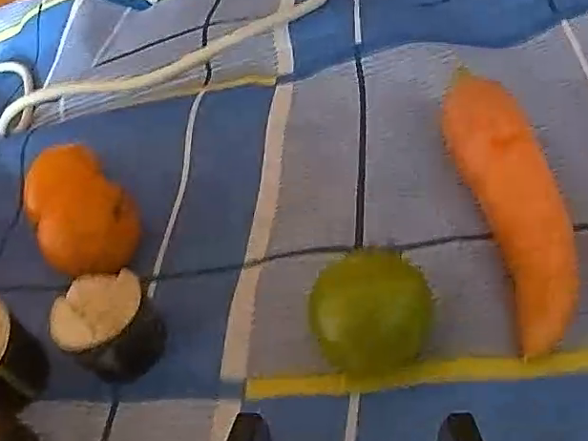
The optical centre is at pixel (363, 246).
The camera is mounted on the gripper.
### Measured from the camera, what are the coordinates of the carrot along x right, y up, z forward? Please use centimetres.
4.3, 4.1, 17.6

